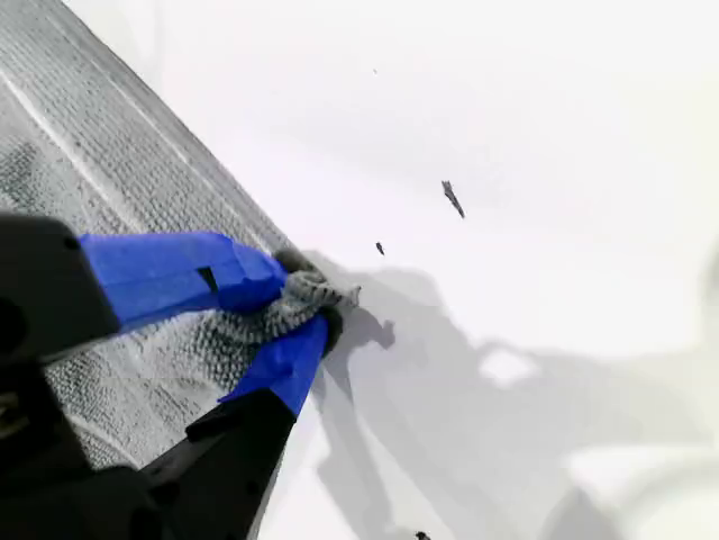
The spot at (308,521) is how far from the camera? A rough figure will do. 7 inches
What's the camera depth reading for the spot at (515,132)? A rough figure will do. 5 inches
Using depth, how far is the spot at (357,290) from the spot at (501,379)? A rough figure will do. 2 inches
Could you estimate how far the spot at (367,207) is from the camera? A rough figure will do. 5 inches
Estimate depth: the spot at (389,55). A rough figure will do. 5 inches
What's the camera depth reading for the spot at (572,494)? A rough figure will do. 5 inches
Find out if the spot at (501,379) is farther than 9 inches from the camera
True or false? False
